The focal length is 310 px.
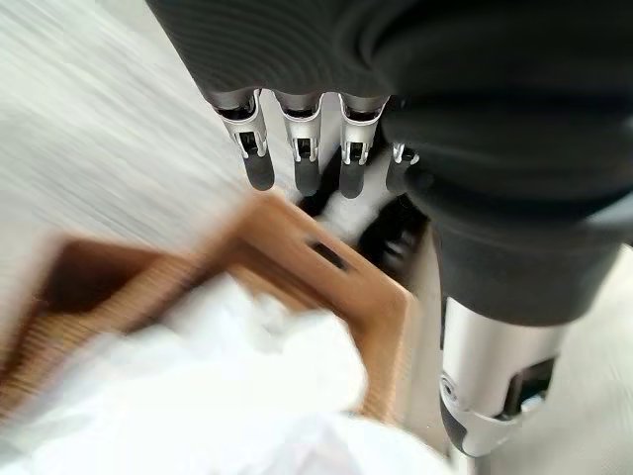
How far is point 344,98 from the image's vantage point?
0.127 meters

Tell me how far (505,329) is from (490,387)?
22 mm

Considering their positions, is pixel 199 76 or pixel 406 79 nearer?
pixel 406 79

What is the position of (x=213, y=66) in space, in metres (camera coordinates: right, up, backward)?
(-0.027, 0.046, -0.075)

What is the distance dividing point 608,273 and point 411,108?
55 mm

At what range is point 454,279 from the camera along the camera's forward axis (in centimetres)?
7.9

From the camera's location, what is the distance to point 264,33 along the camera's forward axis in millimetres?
64

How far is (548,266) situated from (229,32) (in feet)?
0.268

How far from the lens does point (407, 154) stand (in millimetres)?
107

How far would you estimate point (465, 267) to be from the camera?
2.90 inches

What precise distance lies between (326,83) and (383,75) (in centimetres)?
1.5

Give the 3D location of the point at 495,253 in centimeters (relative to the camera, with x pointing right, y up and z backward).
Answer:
(3.7, 0.0, -6.7)

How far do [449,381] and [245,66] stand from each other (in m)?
0.105

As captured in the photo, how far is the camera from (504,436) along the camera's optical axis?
96 millimetres

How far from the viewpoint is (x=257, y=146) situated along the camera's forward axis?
5.67 inches

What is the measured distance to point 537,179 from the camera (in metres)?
0.055

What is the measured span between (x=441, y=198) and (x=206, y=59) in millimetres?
65

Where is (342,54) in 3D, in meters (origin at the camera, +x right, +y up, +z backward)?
(0.004, 0.041, -0.063)

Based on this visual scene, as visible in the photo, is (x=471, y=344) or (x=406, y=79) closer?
(x=406, y=79)

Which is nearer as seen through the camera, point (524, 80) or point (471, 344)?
point (524, 80)

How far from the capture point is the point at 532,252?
62 mm
